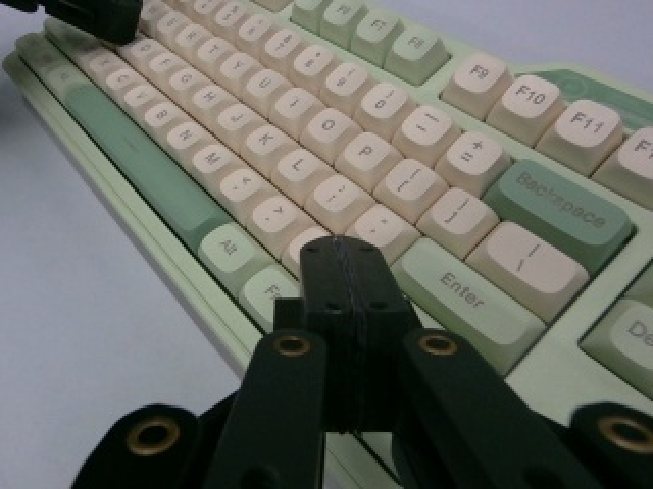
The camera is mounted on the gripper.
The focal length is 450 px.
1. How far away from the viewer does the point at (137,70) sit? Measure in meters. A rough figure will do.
It's 0.21 meters away.
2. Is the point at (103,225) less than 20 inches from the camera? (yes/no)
yes
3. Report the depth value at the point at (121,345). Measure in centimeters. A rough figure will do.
Close to 16 centimeters.
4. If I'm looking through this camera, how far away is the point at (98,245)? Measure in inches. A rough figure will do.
It's roughly 7 inches from the lens.
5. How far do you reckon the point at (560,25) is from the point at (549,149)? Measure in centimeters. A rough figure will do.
I get 11 centimeters.
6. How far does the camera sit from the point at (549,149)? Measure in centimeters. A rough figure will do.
It's about 14 centimeters away.
